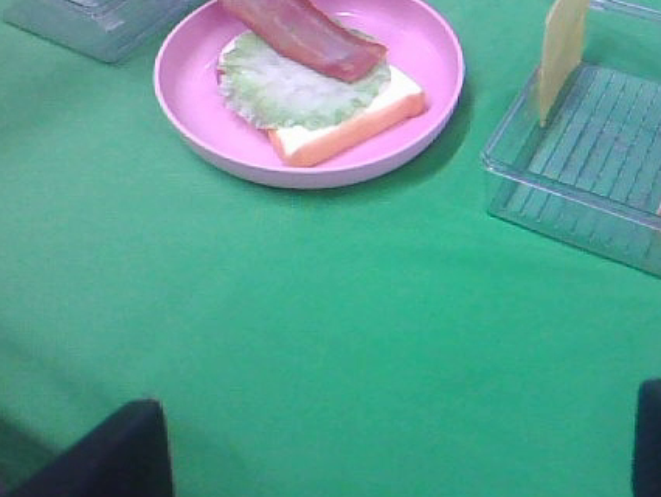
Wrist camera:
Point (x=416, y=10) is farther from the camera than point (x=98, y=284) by 11 centimeters.
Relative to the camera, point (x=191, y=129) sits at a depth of 50 centimeters.
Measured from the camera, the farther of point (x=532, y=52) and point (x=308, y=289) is point (x=532, y=52).
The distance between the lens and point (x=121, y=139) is 52 centimeters.
